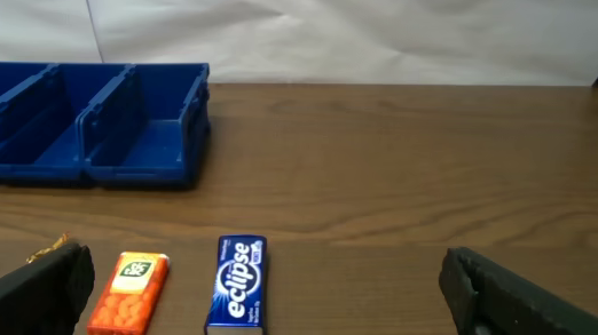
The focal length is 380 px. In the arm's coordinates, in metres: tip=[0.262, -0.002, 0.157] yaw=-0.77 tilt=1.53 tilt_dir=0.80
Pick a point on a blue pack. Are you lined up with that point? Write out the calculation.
Blue pack: pixel (238, 284)
Where the gripper would land if lowered straight down: below the image
Offset right in the image ≈ -0.025 m
Offset up in the image ≈ 0.098 m
Image right, in the arm's axes = (cos(yaw), sin(yaw)) = (cos(-0.77), sin(-0.77)) = (0.718, -0.696)
Image up, in the arm's axes = (-sin(yaw), cos(yaw)) = (0.696, 0.718)
Move = offset right × image right + offset up × image up = -0.025 × (0.718, -0.696) + 0.098 × (0.696, 0.718) = (0.050, 0.088) m
Target = tip + move = (0.262, -0.002) + (0.050, 0.088) = (0.312, 0.086) m
Length of the move = √(0.050² + 0.088²) = 0.101 m
Lined up (within 0.02 m)? 0.101 ≥ 0.02, so no
